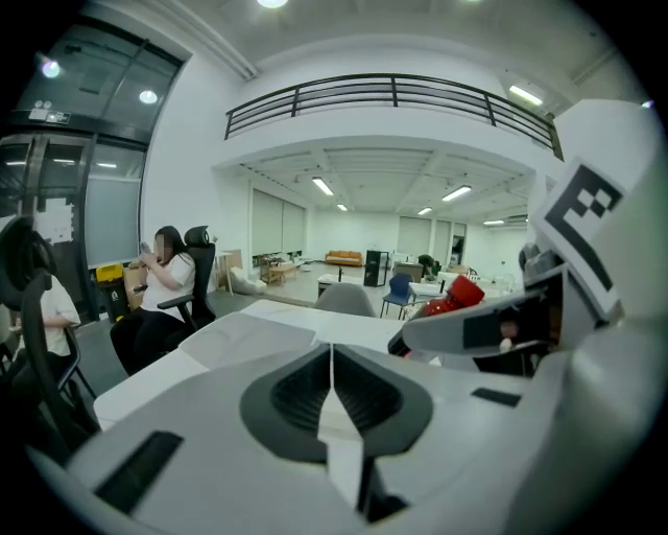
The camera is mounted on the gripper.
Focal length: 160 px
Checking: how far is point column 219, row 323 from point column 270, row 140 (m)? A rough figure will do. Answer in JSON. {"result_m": 2.5}
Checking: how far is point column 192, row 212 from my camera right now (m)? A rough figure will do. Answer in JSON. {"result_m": 2.0}
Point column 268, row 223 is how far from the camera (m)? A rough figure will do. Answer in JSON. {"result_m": 4.3}
